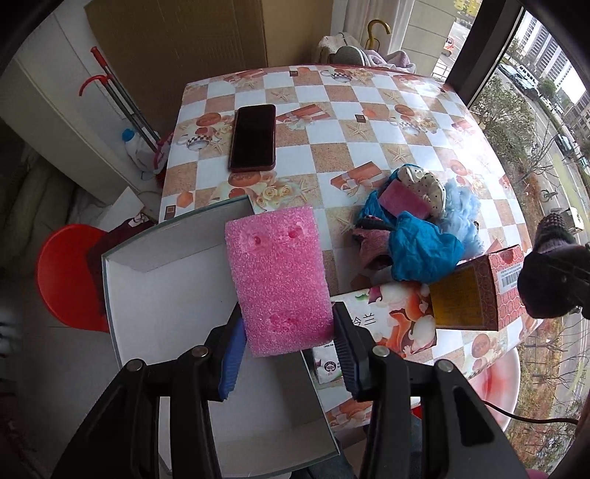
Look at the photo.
**Question:** What's the camera's distance to the spot at pixel column 437, row 131?
1. 70 cm
2. 38 cm
3. 127 cm
4. 233 cm
**Answer:** 2

**Question:** How far does the spot at pixel column 437, row 131 sit from the spot at pixel column 129, row 155?
1. 61 cm
2. 126 cm
**Answer:** 2

**Question:** Say the depth of the spot at pixel column 129, row 155.
1. 86 cm
2. 28 cm
3. 16 cm
4. 49 cm
**Answer:** 1

**Question:** For my depth test, please say which of the spot at pixel column 147, row 202 and the spot at pixel column 322, row 269 is the farther object.
1. the spot at pixel column 147, row 202
2. the spot at pixel column 322, row 269
**Answer:** 1

**Question:** Tell me whether the spot at pixel column 193, row 136 is closer to the camera than the spot at pixel column 275, row 247.
1. Yes
2. No
**Answer:** 2

**Question:** What's the z-distance of the spot at pixel column 328, row 243 from the camera?
1. 17 cm
2. 31 cm
**Answer:** 2

**Question:** Report the point-to-point distance between the spot at pixel column 275, row 247 and the spot at pixel column 147, row 202.
1. 74 cm
2. 114 cm
3. 48 cm
4. 175 cm
**Answer:** 2

